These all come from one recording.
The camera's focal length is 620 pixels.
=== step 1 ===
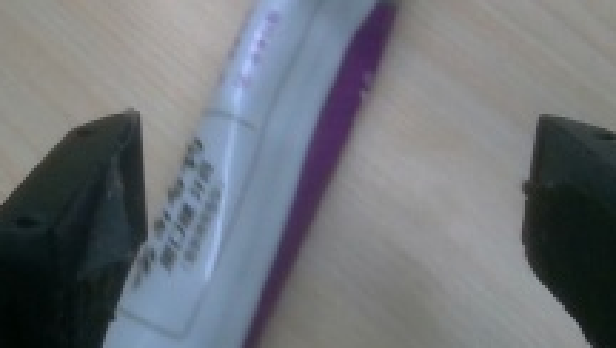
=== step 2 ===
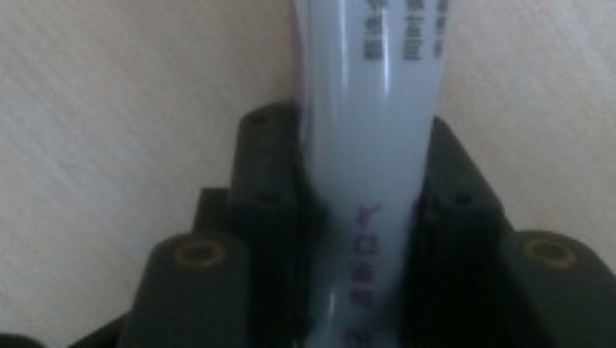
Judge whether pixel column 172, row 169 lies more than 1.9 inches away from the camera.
yes

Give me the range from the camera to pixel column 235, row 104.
Relative to the camera, pixel column 235, row 104 sits at a depth of 4.3 inches.

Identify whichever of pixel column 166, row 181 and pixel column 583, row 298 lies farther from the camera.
Between pixel column 583, row 298 and pixel column 166, row 181, the one that lies farther from the camera is pixel column 166, row 181.

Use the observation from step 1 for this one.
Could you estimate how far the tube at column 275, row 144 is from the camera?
The tube at column 275, row 144 appears at a camera distance of 5.2 inches.

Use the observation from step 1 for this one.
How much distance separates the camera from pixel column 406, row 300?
Pixel column 406, row 300 has a depth from the camera of 5.9 inches.

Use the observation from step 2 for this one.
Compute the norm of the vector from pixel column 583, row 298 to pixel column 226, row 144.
The distance from pixel column 583, row 298 to pixel column 226, row 144 is 2.6 inches.

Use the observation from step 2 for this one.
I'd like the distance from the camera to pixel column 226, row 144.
Relative to the camera, pixel column 226, row 144 sits at a depth of 4.4 inches.

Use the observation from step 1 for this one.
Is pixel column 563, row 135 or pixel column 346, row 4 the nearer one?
Of pixel column 563, row 135 and pixel column 346, row 4, the shallower in depth is pixel column 563, row 135.

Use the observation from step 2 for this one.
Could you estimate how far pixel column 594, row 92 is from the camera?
The camera is separated from pixel column 594, row 92 by 4.3 inches.

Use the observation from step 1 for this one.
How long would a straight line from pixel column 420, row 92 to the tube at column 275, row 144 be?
The actual distance between pixel column 420, row 92 and the tube at column 275, row 144 is close to 2.0 inches.

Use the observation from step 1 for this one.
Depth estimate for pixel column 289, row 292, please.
The distance between the lens and pixel column 289, row 292 is 5.9 inches.

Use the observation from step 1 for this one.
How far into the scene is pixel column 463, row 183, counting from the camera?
Seen from the camera, pixel column 463, row 183 lies at a depth of 6.2 inches.

